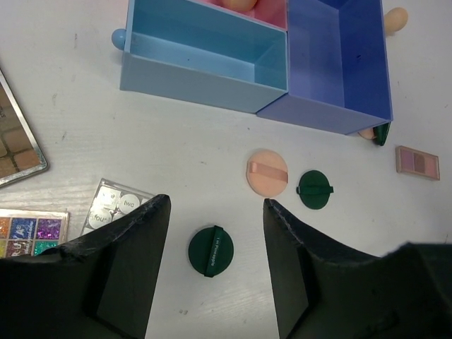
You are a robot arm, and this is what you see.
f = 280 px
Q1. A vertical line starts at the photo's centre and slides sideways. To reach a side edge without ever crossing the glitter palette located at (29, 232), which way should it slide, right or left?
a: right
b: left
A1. a

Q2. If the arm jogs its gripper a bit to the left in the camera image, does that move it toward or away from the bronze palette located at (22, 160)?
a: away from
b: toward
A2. b

